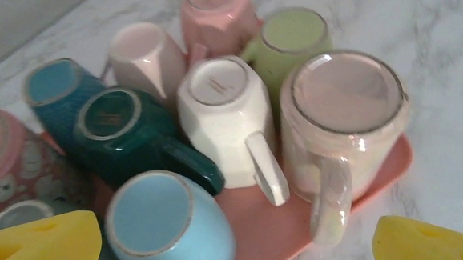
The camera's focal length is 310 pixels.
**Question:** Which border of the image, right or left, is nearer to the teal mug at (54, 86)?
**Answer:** Left.

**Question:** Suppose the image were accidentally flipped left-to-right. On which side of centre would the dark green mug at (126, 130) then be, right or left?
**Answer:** Right.

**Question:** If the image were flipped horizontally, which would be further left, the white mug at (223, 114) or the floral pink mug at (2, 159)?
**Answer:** The white mug.

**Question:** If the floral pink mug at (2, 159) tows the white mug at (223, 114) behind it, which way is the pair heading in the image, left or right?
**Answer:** Left.

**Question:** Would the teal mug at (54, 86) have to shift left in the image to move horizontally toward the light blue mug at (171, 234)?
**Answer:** No.

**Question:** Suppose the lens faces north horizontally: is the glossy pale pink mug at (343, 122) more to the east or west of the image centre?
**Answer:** East.

